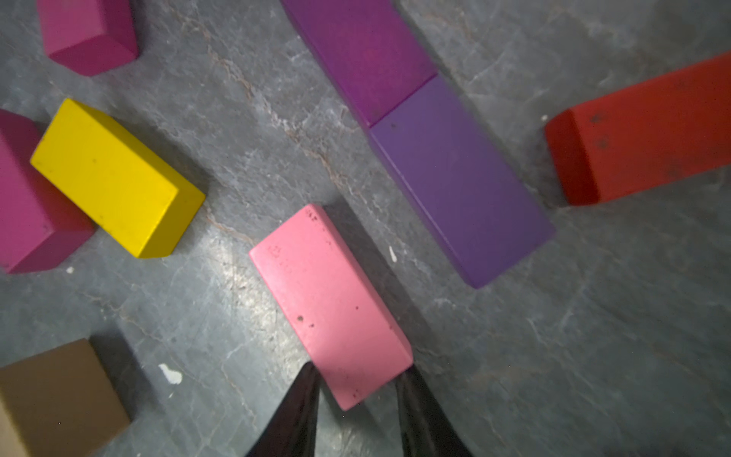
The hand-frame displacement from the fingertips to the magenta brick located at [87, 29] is 10.6 cm to the left, 10.8 cm up and 5.7 cm forward.
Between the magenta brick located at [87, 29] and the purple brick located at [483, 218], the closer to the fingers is the purple brick.
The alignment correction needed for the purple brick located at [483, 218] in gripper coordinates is 3.9 cm to the right and 5.4 cm up.
